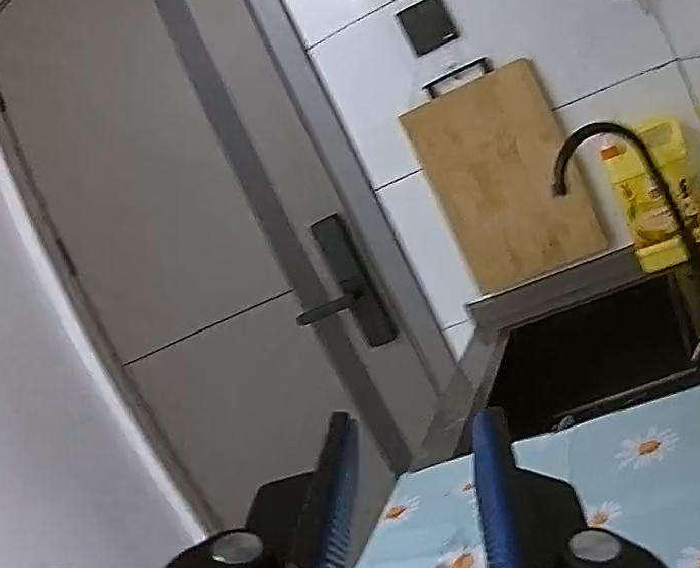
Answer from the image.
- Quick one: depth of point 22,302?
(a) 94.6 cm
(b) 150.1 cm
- (b) 150.1 cm
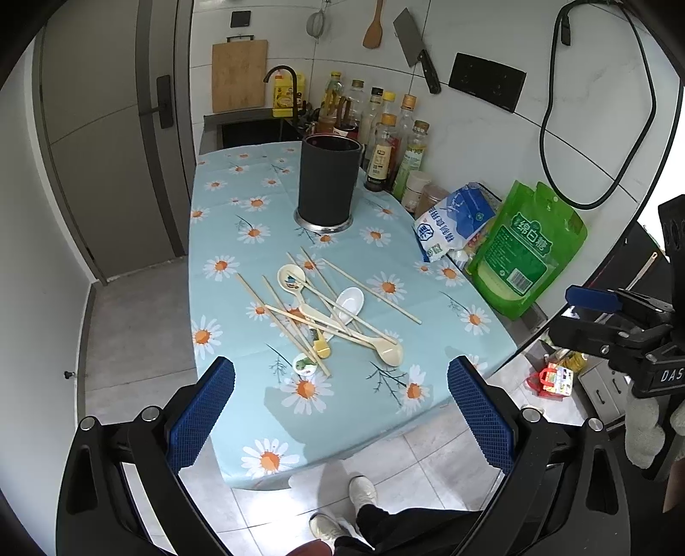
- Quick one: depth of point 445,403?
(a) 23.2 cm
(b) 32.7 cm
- (b) 32.7 cm
